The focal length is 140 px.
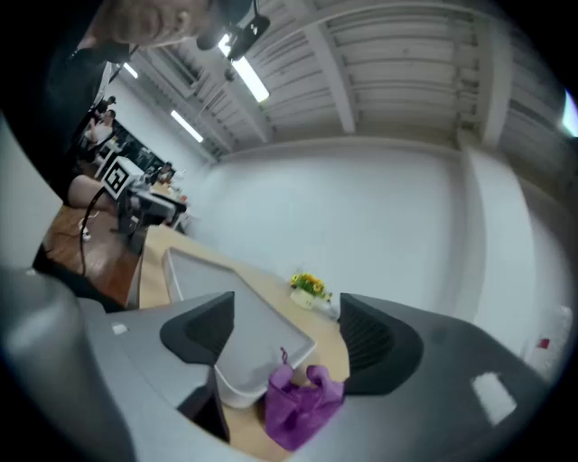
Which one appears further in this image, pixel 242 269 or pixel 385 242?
pixel 385 242

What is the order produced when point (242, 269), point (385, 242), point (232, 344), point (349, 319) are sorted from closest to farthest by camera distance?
point (349, 319), point (232, 344), point (242, 269), point (385, 242)

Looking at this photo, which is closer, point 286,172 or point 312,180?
point 312,180

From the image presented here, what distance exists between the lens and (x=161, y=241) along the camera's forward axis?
33.5 centimetres

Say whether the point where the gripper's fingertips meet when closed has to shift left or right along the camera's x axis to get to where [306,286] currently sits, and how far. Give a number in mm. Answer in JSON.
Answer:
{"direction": "right", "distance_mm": 100}

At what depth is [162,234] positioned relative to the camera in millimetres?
387

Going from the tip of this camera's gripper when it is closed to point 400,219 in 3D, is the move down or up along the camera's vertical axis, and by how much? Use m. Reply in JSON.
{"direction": "up", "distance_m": 0.119}

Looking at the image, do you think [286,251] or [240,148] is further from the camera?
[240,148]

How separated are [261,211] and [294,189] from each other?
0.49 m

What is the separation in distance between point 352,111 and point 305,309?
2.13 meters

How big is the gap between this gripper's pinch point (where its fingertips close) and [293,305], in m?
0.57

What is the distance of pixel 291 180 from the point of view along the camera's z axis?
1.67m

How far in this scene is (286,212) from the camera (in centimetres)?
145.3

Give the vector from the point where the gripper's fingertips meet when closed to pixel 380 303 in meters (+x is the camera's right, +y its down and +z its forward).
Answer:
(0.058, -0.011, -0.046)

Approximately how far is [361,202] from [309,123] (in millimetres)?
1797

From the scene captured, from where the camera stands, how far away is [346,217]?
1.10 meters

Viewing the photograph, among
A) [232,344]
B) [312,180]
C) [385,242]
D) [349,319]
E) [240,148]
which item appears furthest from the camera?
[240,148]

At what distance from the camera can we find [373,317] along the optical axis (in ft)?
0.17

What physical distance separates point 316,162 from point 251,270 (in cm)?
146.7

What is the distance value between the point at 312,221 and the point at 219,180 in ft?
8.75

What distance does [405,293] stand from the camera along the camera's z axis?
0.66 metres

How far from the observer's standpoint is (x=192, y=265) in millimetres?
332

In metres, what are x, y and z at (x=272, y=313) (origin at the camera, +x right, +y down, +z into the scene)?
(-0.045, 0.242, 0.349)

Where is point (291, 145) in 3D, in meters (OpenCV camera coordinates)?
(0.054, -1.374, 2.064)

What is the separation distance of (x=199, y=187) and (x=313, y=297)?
436.3cm

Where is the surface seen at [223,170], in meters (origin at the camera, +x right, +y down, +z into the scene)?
(-1.654, -1.496, 3.158)

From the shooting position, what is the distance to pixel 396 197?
0.95 m
